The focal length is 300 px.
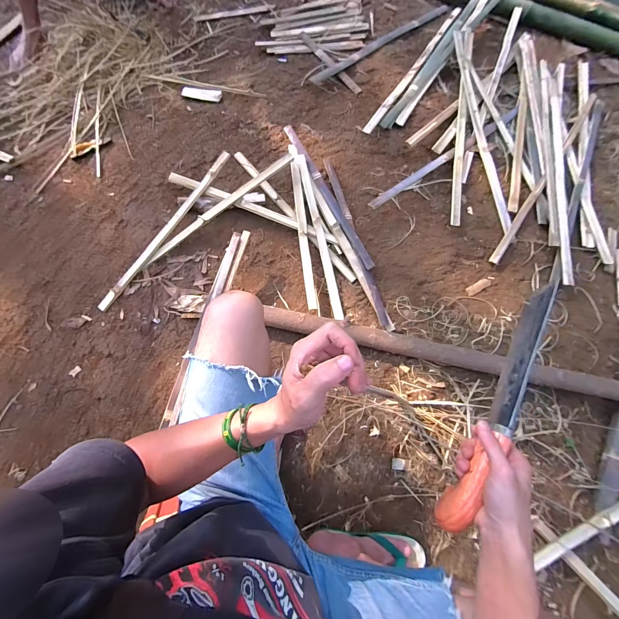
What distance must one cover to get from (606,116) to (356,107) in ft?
3.605

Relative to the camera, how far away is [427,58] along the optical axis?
1.296 metres

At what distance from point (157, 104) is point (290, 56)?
1.970ft

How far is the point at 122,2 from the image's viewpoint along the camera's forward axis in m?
1.359

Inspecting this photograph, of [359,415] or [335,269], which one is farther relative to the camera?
[335,269]

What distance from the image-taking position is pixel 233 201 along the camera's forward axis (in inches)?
39.38

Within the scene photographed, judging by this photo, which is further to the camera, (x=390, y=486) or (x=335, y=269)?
(x=335, y=269)

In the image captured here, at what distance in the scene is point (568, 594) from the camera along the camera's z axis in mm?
739

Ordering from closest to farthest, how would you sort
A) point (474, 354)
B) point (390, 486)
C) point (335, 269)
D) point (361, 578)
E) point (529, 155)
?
point (361, 578) → point (390, 486) → point (474, 354) → point (335, 269) → point (529, 155)

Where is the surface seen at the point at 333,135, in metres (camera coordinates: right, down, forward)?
(0.091, -0.674, 1.156)

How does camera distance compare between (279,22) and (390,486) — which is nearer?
(390,486)

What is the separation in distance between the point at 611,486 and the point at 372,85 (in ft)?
5.118

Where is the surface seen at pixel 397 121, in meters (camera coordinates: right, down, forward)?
(0.339, -0.726, 1.155)

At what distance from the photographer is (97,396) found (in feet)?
2.798

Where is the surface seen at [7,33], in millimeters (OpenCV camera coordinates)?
(-1295, -1180, 1280)

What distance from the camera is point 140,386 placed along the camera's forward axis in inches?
33.88

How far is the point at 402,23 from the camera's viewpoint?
1.428m

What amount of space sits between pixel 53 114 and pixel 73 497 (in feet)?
4.885

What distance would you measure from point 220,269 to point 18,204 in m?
0.810

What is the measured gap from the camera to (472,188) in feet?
3.622

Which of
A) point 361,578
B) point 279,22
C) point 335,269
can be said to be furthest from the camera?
point 279,22

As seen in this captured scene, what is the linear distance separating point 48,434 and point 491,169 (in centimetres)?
166.7

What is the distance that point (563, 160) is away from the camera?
3.719 feet
